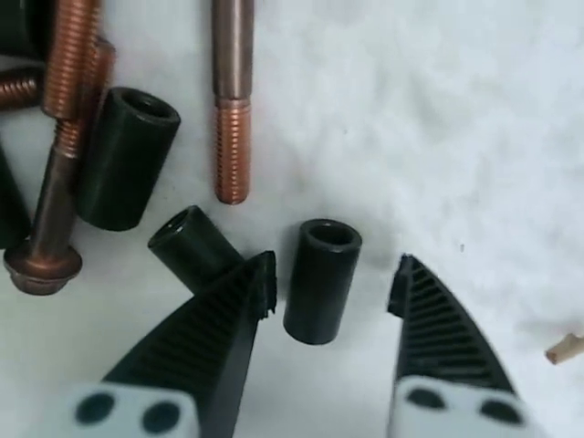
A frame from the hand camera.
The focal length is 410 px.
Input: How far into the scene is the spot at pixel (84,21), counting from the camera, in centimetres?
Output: 10.3cm
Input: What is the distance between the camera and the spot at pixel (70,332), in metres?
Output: 0.162m
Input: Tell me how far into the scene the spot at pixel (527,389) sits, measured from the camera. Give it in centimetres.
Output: 16.6cm
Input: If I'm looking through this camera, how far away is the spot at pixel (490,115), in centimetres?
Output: 12.0cm
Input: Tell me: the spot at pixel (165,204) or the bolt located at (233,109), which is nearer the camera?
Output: The bolt located at (233,109)
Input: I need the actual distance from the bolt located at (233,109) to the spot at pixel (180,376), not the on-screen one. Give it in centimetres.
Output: 6.9cm
